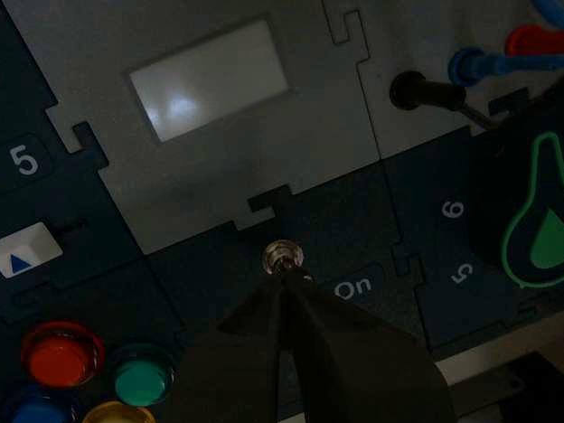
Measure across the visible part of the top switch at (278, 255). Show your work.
Actual size ≈ 1.6 cm
Edges: (262, 260), (302, 250)
Size in the image = sqrt((302 - 262)^2 + (260 - 250)^2) = 41 px
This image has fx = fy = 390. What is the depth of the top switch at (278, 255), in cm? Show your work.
Depth = focal length * actual size / size in the image = 390 * 1.6 / 41 = 15.2 cm
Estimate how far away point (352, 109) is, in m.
0.138
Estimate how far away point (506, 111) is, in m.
0.145
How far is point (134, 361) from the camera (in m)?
0.157
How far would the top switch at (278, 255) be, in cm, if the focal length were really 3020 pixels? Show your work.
Depth = focal length * actual size / size in the image = 3020 * 1.6 / 41 = 117.9 cm
